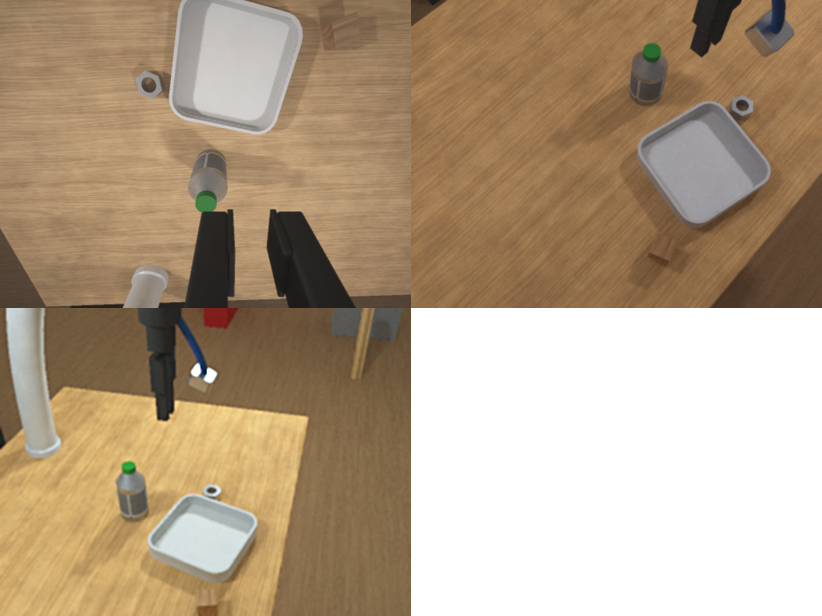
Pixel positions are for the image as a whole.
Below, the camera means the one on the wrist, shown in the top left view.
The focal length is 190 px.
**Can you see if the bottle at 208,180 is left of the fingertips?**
yes

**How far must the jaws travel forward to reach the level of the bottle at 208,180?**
about 18.7 cm

